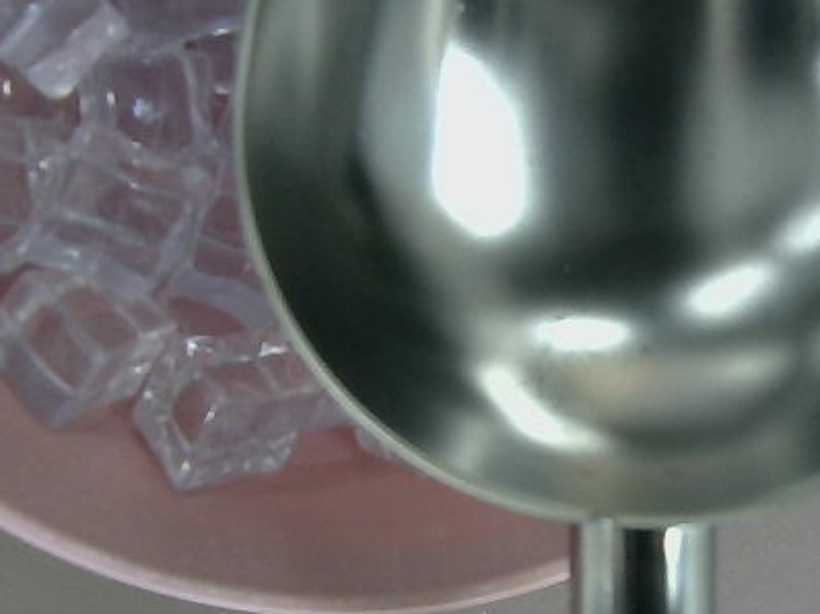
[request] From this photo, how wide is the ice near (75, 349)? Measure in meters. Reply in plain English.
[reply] That'd be about 0.028 m.
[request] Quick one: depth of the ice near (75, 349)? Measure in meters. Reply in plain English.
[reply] 0.171 m.
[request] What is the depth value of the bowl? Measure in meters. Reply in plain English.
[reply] Roughly 0.170 m.
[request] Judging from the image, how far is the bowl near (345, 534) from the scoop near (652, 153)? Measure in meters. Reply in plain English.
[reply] About 0.088 m.
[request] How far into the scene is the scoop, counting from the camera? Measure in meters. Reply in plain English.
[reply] It's roughly 0.132 m from the lens.
